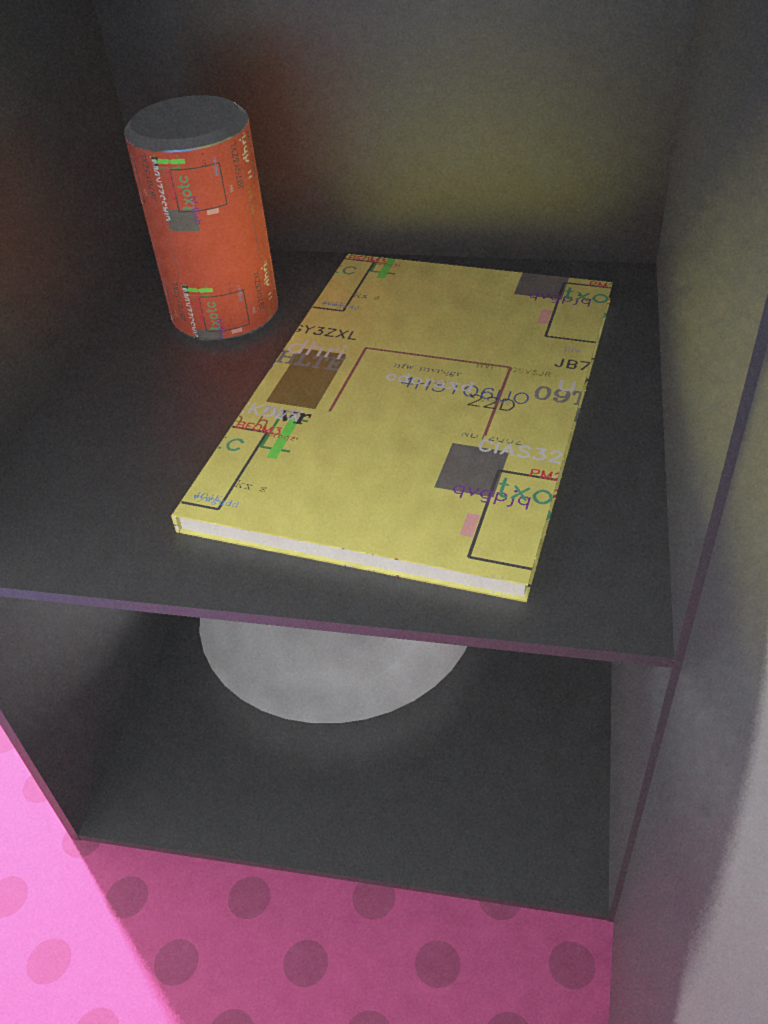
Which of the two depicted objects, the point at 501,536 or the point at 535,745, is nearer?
the point at 501,536

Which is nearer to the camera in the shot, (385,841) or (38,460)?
(38,460)

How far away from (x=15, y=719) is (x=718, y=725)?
39.4 centimetres

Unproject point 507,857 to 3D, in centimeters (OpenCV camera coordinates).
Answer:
(7.6, 21.4, 58.0)

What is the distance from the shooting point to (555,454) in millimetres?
451

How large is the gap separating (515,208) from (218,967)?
492 millimetres

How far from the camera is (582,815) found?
597 mm

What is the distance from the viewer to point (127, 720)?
66.9 centimetres

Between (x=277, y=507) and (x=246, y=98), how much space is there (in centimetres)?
28.2

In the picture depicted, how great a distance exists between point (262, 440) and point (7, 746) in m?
0.350

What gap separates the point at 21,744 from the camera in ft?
1.744

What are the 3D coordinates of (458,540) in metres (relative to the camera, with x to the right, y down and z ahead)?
(0.033, 0.013, 0.414)

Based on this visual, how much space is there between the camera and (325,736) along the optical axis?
2.132ft

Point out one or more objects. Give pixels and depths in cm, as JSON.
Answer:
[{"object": "can", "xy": [204, 214], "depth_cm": 50.0}]

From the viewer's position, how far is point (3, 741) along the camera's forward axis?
2.201ft

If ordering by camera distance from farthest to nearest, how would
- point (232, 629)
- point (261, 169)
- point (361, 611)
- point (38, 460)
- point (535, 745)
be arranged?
point (232, 629) > point (535, 745) > point (261, 169) > point (38, 460) > point (361, 611)

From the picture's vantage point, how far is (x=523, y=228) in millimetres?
592

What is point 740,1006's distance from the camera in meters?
0.211
